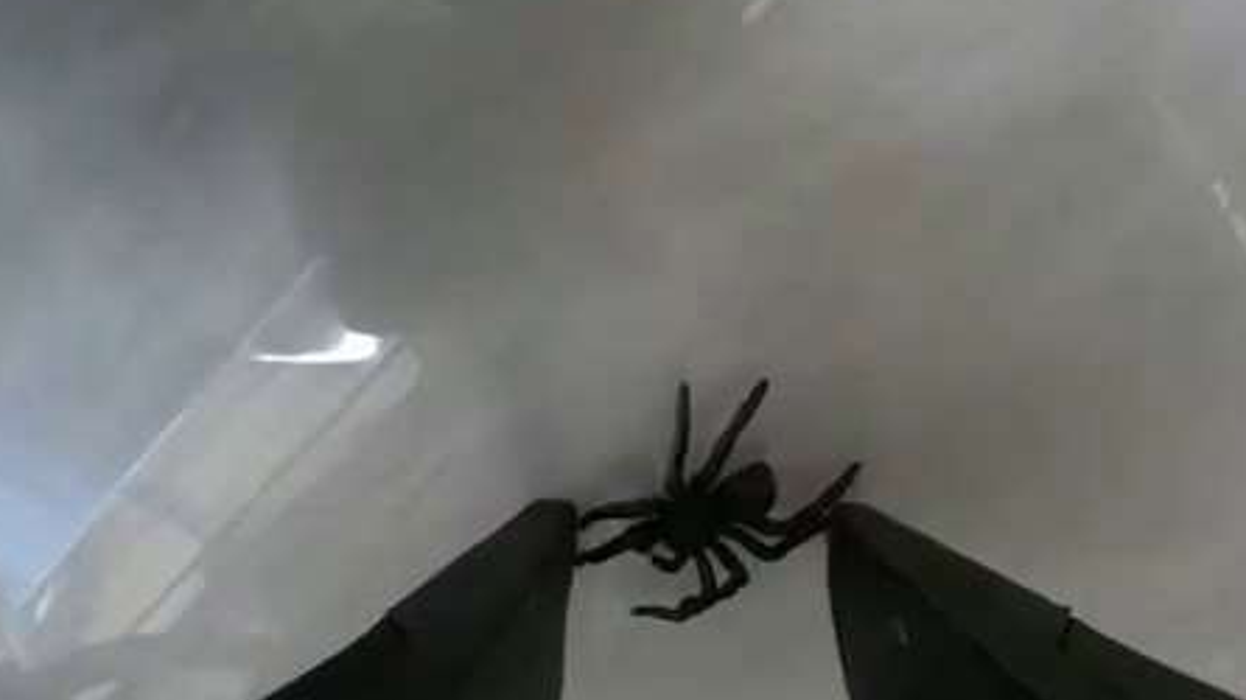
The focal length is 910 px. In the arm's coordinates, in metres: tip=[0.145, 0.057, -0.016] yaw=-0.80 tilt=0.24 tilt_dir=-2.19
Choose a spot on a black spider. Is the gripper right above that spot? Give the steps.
Black spider: pixel (709, 513)
Going straight down, the gripper lands at: (699, 541)
Offset right in the picture: about 0.001 m
Offset up in the picture: about 0.009 m
Picture right, in the arm's axes = (cos(yaw), sin(yaw)) = (cos(-0.80), sin(-0.80)) = (0.697, -0.717)
Picture up, in the arm's axes = (-sin(yaw), cos(yaw)) = (0.717, 0.697)
Move = offset right * picture right + offset up * picture up = 0.001 * (0.697, -0.717) + 0.009 * (0.717, 0.697) = (0.007, 0.006) m
New position = tip + move = (0.145, 0.057) + (0.007, 0.006) = (0.152, 0.063) m
Distance to move = sqrt(0.007^2 + 0.006^2) = 0.009 m
Lined up (within 0.02 m)? 0.009 < 0.02, so yes
